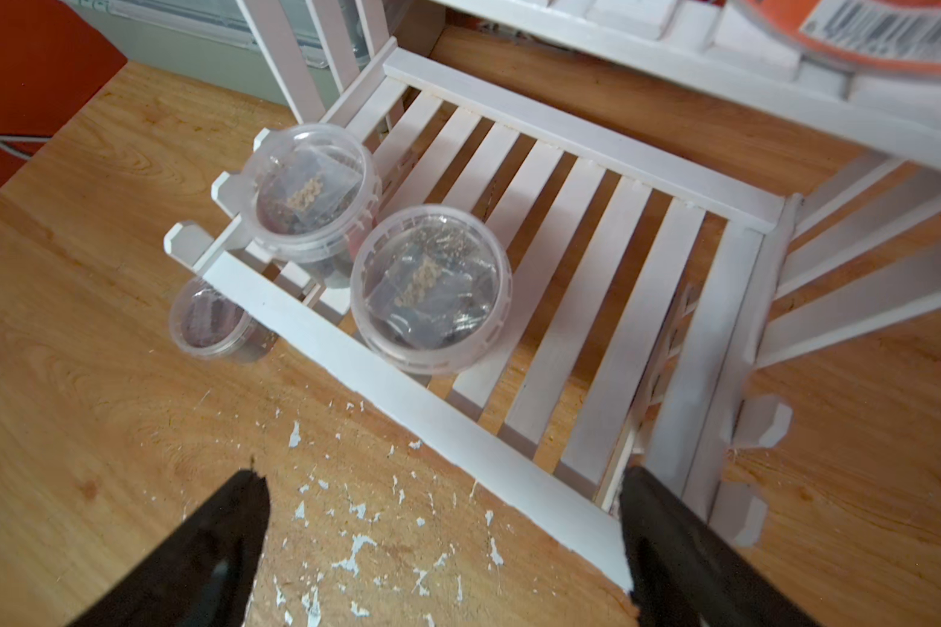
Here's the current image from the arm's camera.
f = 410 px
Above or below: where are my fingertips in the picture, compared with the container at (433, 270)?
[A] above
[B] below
B
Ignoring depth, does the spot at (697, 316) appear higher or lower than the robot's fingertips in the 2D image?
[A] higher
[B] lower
A
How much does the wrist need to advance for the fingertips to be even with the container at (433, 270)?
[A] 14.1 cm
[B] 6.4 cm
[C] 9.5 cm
C
